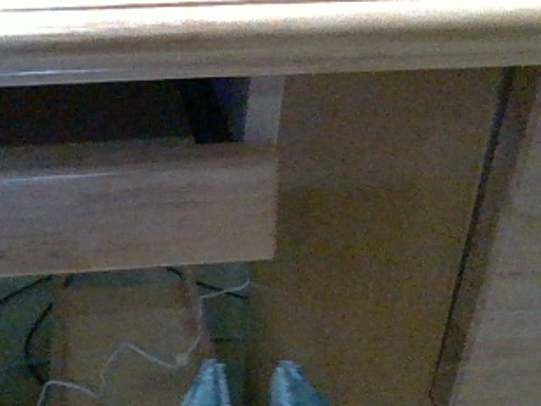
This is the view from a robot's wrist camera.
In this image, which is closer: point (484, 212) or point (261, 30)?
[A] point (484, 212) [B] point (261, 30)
[B] point (261, 30)
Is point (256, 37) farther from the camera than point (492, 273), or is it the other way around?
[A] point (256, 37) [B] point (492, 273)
[B] point (492, 273)
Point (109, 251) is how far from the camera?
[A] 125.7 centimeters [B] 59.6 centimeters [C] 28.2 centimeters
[C] 28.2 centimeters
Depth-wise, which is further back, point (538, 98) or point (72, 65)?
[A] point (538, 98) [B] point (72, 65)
[A] point (538, 98)
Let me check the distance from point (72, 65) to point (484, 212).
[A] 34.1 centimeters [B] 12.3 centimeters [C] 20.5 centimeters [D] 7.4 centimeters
[C] 20.5 centimeters
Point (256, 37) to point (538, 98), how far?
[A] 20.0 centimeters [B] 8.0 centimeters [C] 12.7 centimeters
[C] 12.7 centimeters
